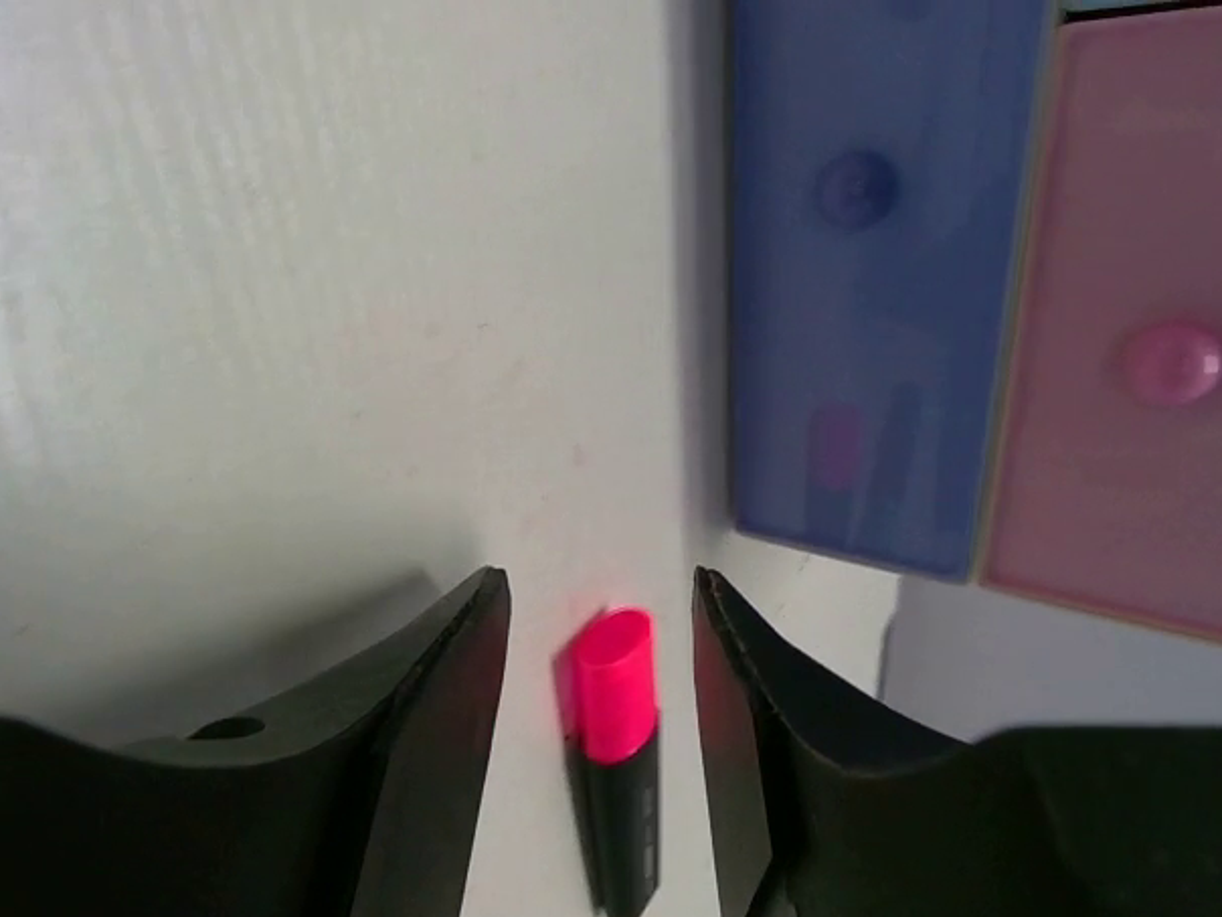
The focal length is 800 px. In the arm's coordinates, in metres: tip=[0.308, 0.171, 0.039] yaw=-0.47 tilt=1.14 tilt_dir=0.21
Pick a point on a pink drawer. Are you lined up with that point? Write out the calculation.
Pink drawer: pixel (1136, 505)
Where the gripper would land, going straight down: (477, 557)
Gap right in the image ≈ 0.121 m
Gap up in the image ≈ 0.000 m
Image right, in the arm's axes = (cos(yaw), sin(yaw)) = (cos(-0.47), sin(-0.47)) = (0.892, -0.453)
Image up, in the arm's axes = (-sin(yaw), cos(yaw)) = (0.453, 0.892)
Move = gap right · image right + gap up · image up = 0.121 · (0.892, -0.453) + 0.000 · (0.453, 0.892) = (0.108, -0.055) m
New position = tip + move = (0.308, 0.171) + (0.108, -0.055) = (0.416, 0.116) m
Distance to move = √(0.108² + (-0.055)²) = 0.121 m
Lined up (within 0.02 m)? 0.121 ≥ 0.02, so no
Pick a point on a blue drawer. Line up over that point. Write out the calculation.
Blue drawer: pixel (883, 112)
Where the gripper would land, going straight down: (477, 557)
Gap right in the image ≈ 0.104 m
Gap up in the image ≈ 0.098 m
Image right, in the arm's axes = (cos(yaw), sin(yaw)) = (cos(-0.47), sin(-0.47)) = (0.892, -0.453)
Image up, in the arm's axes = (-sin(yaw), cos(yaw)) = (0.453, 0.892)
Move = gap right · image right + gap up · image up = 0.104 · (0.892, -0.453) + 0.098 · (0.453, 0.892) = (0.137, 0.040) m
New position = tip + move = (0.308, 0.171) + (0.137, 0.040) = (0.445, 0.211) m
Distance to move = √(0.137² + 0.040²) = 0.143 m
Lined up to begin with (within 0.02 m)? 0.143 ≥ 0.02, so no
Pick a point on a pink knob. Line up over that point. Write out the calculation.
Pink knob: pixel (1176, 363)
Where the gripper would land, going straight down: (477, 557)
Gap right in the image ≈ 0.113 m
Gap up in the image ≈ 0.038 m
Image right, in the arm's axes = (cos(yaw), sin(yaw)) = (cos(-0.47), sin(-0.47)) = (0.892, -0.453)
Image up, in the arm's axes = (-sin(yaw), cos(yaw)) = (0.453, 0.892)
Move = gap right · image right + gap up · image up = 0.113 · (0.892, -0.453) + 0.038 · (0.453, 0.892) = (0.118, -0.017) m
New position = tip + move = (0.308, 0.171) + (0.118, -0.017) = (0.426, 0.154) m
Distance to move = √(0.118² + (-0.017)²) = 0.119 m
Lined up to begin with (within 0.02 m)? 0.119 ≥ 0.02, so no
